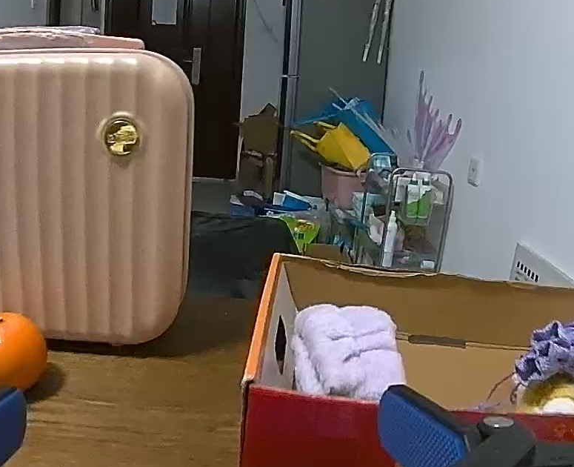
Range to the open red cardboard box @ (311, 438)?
About 282 millimetres.
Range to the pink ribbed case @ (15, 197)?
About 365 millimetres.
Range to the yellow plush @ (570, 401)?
About 311 millimetres.
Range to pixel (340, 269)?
About 488 millimetres.
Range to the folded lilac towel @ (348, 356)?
About 308 millimetres.
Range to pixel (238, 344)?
About 461 millimetres.
